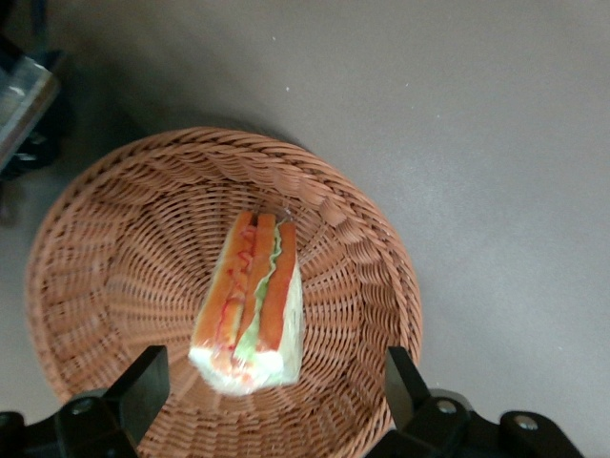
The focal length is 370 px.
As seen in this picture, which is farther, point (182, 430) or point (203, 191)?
point (182, 430)

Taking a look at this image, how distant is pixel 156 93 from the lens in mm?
283

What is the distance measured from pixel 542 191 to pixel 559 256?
0.189 feet

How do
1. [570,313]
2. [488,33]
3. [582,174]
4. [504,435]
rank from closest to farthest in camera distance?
1. [504,435]
2. [488,33]
3. [582,174]
4. [570,313]

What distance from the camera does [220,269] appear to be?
8.82 inches

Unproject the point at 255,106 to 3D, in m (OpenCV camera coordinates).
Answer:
(-0.040, -0.097, 0.282)

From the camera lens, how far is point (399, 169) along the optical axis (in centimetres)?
28.9

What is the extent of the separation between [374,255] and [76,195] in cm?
20.8

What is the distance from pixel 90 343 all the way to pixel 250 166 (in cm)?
20.6

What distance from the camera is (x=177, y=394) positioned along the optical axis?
1.089 ft

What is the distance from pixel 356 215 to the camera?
0.793ft

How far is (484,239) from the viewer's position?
301mm

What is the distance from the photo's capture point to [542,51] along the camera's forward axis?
26.4cm

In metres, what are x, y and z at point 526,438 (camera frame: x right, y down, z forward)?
(0.054, 0.050, 0.091)

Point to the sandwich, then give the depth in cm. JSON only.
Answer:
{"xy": [250, 302], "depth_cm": 20.0}

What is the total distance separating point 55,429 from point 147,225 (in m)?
0.215

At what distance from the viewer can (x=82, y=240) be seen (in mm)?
276

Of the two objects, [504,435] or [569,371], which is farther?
[569,371]
